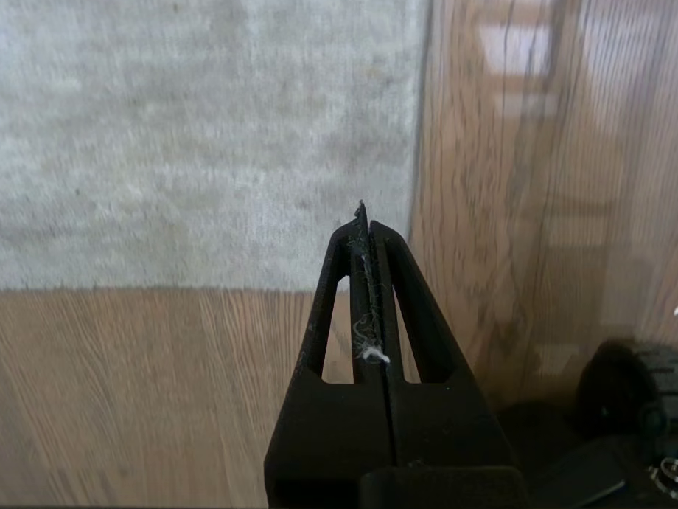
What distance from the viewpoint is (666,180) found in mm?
494

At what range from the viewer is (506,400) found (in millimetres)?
601

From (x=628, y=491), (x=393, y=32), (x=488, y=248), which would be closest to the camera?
(x=628, y=491)

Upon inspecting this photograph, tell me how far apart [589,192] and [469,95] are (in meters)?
0.17

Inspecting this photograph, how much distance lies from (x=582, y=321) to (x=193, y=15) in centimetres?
52.4

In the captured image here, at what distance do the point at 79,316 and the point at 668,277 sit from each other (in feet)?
2.19

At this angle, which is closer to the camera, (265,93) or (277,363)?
(265,93)

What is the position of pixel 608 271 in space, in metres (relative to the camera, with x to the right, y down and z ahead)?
(0.299, 0.019, 0.536)

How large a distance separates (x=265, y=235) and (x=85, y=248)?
7.73 inches

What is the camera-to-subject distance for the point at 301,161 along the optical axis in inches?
18.58

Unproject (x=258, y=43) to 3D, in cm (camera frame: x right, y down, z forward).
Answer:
(-7.3, -19.1, 42.9)

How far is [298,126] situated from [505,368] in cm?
37.8

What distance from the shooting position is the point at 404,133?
0.47 meters

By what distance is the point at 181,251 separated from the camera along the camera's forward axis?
1.648 ft

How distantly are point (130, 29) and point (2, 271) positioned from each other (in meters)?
0.30

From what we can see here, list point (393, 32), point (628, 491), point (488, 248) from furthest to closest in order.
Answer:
point (488, 248) → point (393, 32) → point (628, 491)

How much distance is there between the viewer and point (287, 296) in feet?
1.75

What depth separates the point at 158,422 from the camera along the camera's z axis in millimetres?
603

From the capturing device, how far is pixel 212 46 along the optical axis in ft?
1.41

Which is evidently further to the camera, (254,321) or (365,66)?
(254,321)

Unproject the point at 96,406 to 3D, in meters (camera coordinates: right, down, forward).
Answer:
(-0.308, 0.193, 0.593)

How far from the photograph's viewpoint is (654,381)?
1.533ft

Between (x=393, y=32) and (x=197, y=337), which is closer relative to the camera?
(x=393, y=32)
